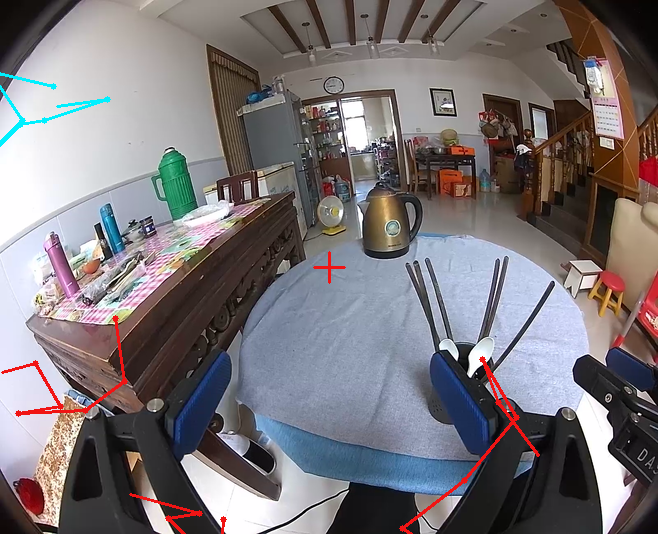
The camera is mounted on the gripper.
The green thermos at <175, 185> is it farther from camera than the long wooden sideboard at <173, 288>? Yes.
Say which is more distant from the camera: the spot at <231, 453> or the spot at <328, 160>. the spot at <328, 160>
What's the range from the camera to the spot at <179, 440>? Estimated at 6.1 centimeters.
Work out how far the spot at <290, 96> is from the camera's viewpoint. Its depth is about 247.0 centimeters.
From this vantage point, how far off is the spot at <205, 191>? Around 174.6 centimeters.
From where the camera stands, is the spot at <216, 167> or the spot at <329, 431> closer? The spot at <329, 431> sits closer.
